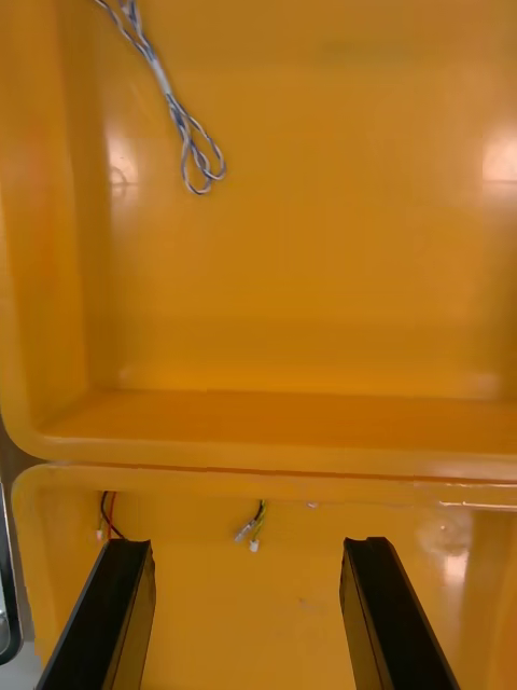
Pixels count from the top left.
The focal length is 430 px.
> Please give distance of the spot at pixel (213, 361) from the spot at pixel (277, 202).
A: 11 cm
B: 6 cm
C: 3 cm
A
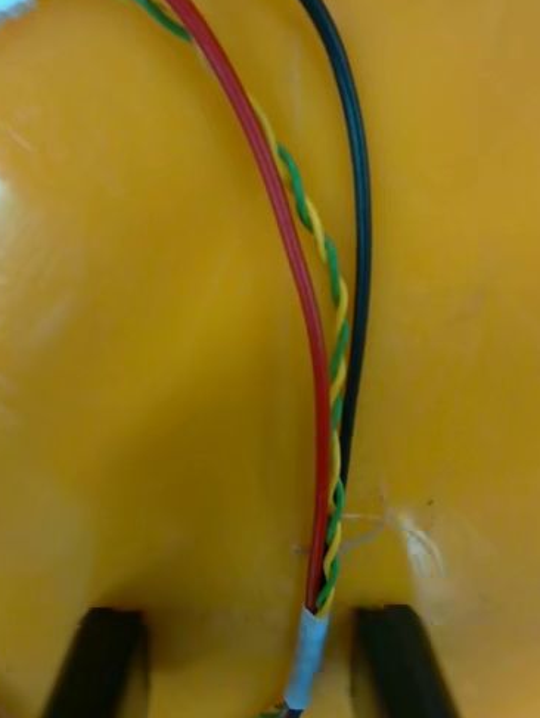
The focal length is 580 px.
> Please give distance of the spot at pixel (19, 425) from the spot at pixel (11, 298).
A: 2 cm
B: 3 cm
A
